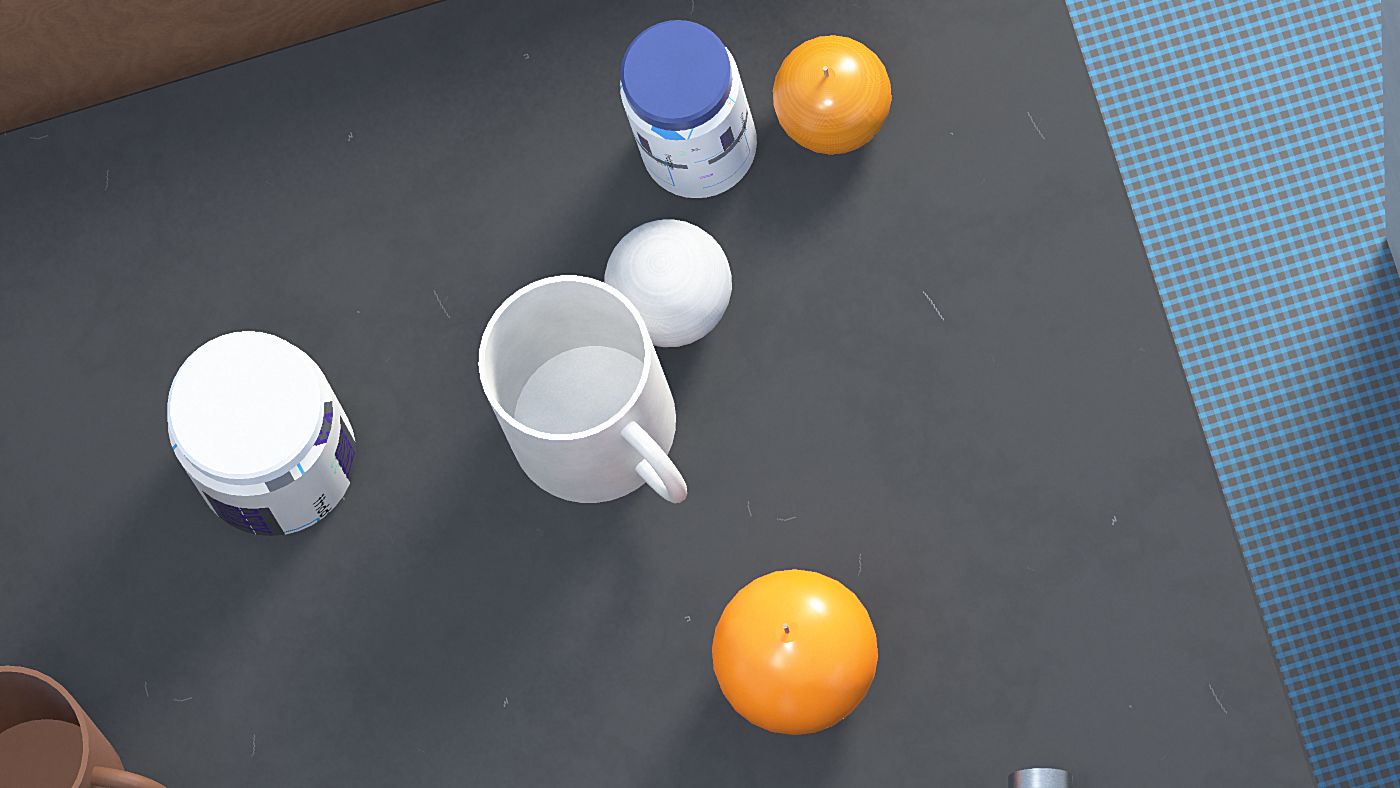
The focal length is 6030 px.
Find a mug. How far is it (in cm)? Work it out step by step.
Position in the image: (580, 391)
Opposite edges: (504, 431), (662, 371)
Span in pixels = sqrt((662 - 504)^2 + (431 - 371)^2) = 169 px
Real span ≈ 8.6 cm
Distance from the camera = focal length * real span / span in pixels = 6030 * 8.6 / 169 = 306.9 cm
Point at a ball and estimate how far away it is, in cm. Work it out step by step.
Position in the image: (672, 280)
Opposite edges: (635, 229), (712, 328)
Span in pixels = sqrt((712 - 635)^2 + (328 - 229)^2) = 125 px
Real span ≈ 6.5 cm
Distance from the camera = focal length * real span / span in pixels = 6030 * 6.5 / 125 = 313.6 cm
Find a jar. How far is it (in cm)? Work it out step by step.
Position in the image: (687, 109)
Opposite edges: (631, 125), (743, 92)
Span in pixels = sqrt((743 - 631)^2 + (125 - 92)^2) = 117 px
Real span ≈ 6.0 cm
Distance from the camera = focal length * real span / span in pixels = 6030 * 6.0 / 117 = 309.2 cm
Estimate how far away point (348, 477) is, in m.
3.158
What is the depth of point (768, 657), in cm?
303.6
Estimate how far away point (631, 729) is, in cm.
311.1
